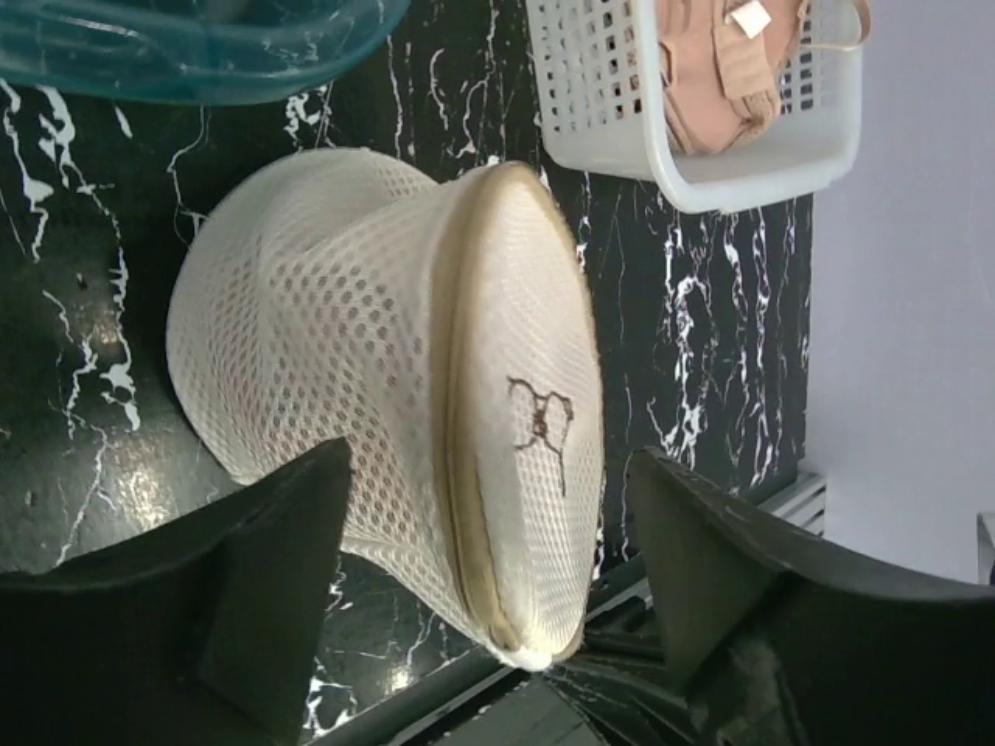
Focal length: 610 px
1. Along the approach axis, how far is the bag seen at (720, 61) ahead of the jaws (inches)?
To be level with the bag seen at (720, 61), the gripper must still advance 13.2 inches.
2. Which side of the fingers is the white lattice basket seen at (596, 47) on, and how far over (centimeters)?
The left/right displacement of the white lattice basket seen at (596, 47) relative to the tool tip is 4.9 centimeters right.
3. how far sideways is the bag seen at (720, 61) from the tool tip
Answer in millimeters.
Seen from the wrist camera, the bag seen at (720, 61) is offset from the fingertips by 145 millimeters right.
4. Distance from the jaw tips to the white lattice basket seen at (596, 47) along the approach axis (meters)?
Along the tool axis, the white lattice basket seen at (596, 47) sits beyond the tool tip by 0.242 meters.
